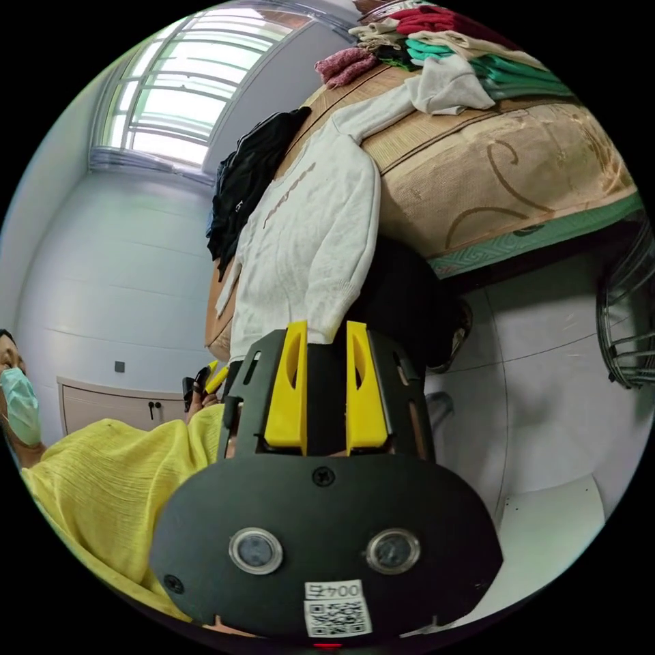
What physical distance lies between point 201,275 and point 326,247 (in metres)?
2.420

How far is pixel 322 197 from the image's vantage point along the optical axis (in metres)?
0.362

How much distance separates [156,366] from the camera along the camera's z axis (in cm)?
149.8

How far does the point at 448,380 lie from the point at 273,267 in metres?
0.838

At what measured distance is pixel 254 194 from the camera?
0.789m

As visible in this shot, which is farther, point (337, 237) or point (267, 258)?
point (267, 258)

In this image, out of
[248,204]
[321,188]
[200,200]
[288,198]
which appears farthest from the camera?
[200,200]

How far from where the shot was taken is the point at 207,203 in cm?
215.2

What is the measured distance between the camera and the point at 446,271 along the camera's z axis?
0.372 meters

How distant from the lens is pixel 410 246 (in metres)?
0.321

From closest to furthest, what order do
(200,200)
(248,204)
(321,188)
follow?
(321,188)
(248,204)
(200,200)

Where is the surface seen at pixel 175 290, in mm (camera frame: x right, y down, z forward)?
(-1733, -471, 1771)

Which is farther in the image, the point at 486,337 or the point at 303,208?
the point at 486,337

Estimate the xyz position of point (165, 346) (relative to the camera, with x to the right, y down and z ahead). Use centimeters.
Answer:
(-171.2, 16.1, 160.7)

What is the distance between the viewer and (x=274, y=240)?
0.520 metres

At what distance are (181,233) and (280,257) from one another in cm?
248.8

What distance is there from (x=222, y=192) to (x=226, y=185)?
0.059 meters

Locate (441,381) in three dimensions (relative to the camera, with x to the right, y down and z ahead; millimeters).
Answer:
(529, 231, 761)

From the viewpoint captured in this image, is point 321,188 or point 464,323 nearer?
point 321,188

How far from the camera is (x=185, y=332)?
1798mm

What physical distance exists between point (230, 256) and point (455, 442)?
1626 mm

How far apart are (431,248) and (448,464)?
2.935ft

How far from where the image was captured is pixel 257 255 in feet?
2.001
